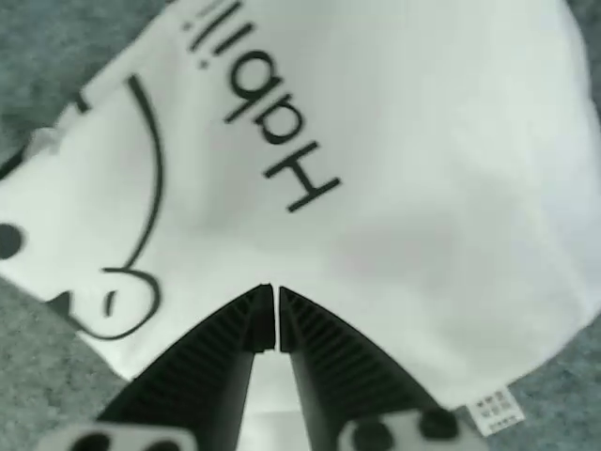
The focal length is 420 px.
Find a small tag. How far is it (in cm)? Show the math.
Position in the image: (497, 409)
Endpoints: (474, 422), (516, 402)
Apparent size = sqrt((516 - 474)^2 + (422 - 402)^2) = 47 px
Actual size: about 1.9 cm
Distance from the camera = focal length * actual size / apparent size = 420 * 1.9 / 47 = 17.0 cm
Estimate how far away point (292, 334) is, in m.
0.113
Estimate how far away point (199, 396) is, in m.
0.088
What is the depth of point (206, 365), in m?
0.097
